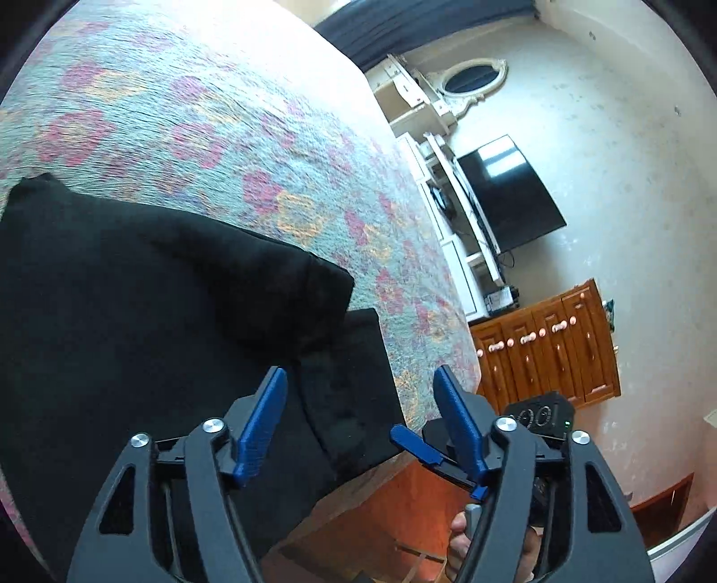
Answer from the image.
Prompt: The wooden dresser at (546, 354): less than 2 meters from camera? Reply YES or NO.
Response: YES

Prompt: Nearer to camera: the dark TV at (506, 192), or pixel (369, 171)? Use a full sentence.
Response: Looking at the dark TV at (506, 192) and pixel (369, 171), what sits nearer the lens is pixel (369, 171).

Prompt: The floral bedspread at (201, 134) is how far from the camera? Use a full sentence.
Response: From where the picture was taken, the floral bedspread at (201, 134) is about 21.1 centimeters away.

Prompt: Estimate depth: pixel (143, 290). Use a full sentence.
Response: The estimated depth of pixel (143, 290) from the camera is 12.9 centimeters.

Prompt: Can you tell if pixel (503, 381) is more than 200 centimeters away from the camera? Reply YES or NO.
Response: NO

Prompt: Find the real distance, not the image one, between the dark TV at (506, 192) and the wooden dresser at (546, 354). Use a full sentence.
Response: The distance separating the dark TV at (506, 192) and the wooden dresser at (546, 354) is roughly 99.2 centimeters.

